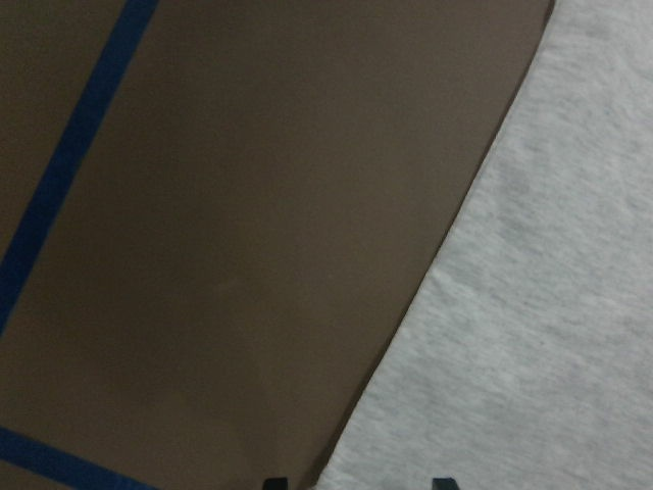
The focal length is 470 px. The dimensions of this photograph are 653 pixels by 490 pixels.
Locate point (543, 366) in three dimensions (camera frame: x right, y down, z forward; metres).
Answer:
(0.077, 0.042, 0.168)

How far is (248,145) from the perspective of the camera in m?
0.164

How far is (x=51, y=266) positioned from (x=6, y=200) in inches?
1.05

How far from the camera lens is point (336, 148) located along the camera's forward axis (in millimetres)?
167

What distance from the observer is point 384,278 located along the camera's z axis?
16.6cm

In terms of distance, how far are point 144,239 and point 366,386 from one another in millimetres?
91

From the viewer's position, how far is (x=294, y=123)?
16.6cm

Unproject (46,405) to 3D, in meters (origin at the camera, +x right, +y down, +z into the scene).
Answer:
(-0.092, 0.052, 0.156)

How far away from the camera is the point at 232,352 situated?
0.529ft

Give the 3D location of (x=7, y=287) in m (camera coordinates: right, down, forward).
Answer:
(-0.106, 0.013, 0.157)

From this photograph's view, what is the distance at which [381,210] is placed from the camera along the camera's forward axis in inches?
6.57

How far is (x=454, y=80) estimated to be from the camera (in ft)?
0.560

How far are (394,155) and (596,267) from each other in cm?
8.4

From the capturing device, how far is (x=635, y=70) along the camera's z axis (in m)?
0.176

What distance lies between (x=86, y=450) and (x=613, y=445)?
183 millimetres

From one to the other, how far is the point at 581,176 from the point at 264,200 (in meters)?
0.115

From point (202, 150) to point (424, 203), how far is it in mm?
80

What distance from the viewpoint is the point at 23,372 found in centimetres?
15.6
